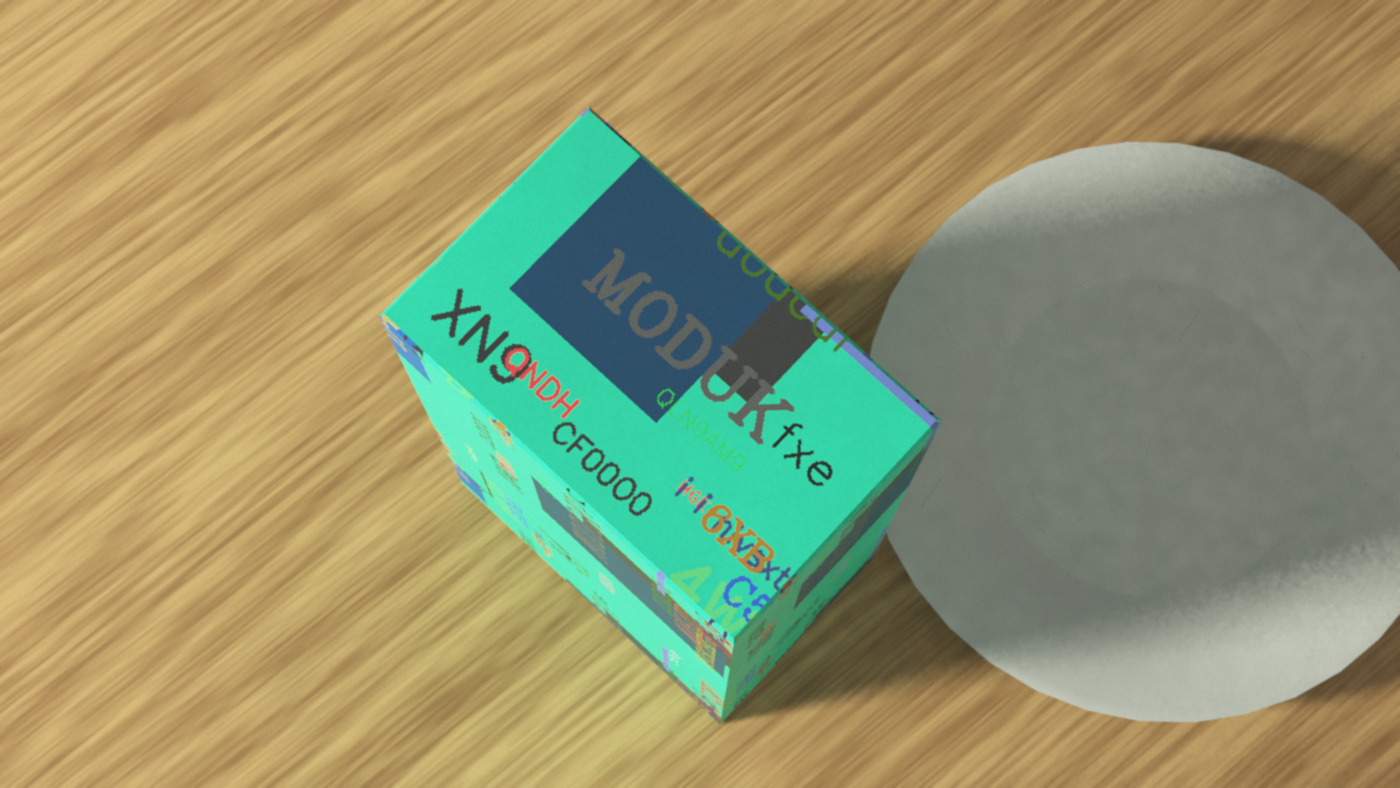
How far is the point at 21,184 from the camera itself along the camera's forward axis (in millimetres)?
617

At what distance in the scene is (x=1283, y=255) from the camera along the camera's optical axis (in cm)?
60.2

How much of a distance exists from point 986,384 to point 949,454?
0.023m

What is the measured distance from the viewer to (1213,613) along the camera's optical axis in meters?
0.584

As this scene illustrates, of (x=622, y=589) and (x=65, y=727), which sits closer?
(x=622, y=589)

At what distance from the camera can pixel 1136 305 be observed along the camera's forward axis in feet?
1.991

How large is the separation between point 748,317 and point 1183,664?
0.199m

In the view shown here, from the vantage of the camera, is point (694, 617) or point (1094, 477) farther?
point (1094, 477)

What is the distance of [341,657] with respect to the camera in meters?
0.588

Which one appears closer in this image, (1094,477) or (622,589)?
(622,589)

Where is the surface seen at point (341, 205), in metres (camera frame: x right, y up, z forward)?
(-0.098, 0.051, 0.616)

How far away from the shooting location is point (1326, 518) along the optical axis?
59.0 cm

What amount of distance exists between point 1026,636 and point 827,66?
16.8 centimetres

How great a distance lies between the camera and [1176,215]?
604 mm

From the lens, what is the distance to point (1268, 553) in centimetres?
59.1

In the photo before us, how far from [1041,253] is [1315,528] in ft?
0.333

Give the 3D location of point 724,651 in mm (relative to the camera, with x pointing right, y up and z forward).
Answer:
(5, -50, 441)
